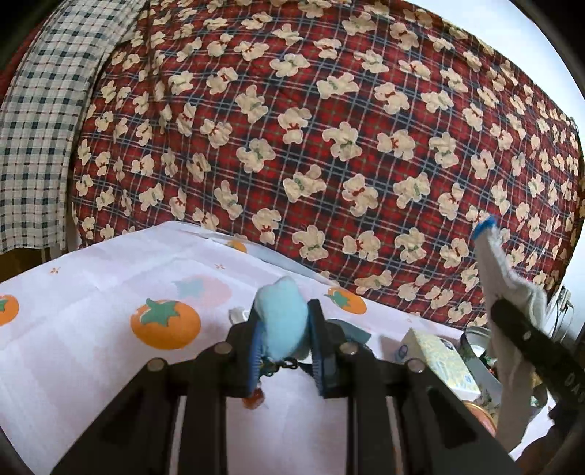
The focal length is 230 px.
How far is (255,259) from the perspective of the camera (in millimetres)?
456

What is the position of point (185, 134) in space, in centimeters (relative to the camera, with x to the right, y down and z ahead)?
(-22.1, -25.5, 40.9)

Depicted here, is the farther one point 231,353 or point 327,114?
point 327,114

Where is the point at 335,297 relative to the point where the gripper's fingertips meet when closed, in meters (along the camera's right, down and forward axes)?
(0.095, 0.057, 0.291)

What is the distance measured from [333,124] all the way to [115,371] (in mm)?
461

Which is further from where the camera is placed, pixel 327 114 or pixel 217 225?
pixel 217 225

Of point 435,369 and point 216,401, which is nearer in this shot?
point 216,401

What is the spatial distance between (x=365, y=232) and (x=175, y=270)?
338mm

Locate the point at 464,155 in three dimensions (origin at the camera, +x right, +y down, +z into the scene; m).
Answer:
(0.358, -0.190, 0.311)

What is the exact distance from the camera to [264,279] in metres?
0.397

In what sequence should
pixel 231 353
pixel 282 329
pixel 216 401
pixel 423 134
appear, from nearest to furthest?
1. pixel 216 401
2. pixel 231 353
3. pixel 282 329
4. pixel 423 134

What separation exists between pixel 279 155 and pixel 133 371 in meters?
0.393

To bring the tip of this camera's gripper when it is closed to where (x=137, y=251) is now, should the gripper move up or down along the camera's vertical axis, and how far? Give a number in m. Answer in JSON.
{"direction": "up", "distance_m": 0.033}

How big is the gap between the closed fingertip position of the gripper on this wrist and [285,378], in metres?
0.118

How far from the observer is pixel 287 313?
0.103 meters

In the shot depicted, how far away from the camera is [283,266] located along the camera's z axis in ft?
1.506

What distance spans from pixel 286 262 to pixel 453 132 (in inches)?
17.61

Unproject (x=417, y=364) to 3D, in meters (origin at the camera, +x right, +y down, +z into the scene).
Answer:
(0.048, 0.042, 0.064)

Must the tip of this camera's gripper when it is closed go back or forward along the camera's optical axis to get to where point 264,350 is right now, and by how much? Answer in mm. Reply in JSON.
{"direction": "back", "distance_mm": 31}

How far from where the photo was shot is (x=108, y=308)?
0.599 feet

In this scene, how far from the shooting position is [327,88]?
12.93 inches

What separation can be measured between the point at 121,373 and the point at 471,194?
0.603m

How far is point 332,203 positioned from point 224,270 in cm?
22.4

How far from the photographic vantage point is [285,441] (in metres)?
0.131

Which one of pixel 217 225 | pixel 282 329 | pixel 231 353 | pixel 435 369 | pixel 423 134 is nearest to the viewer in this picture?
pixel 231 353

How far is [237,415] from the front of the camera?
0.470 ft

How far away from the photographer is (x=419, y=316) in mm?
454
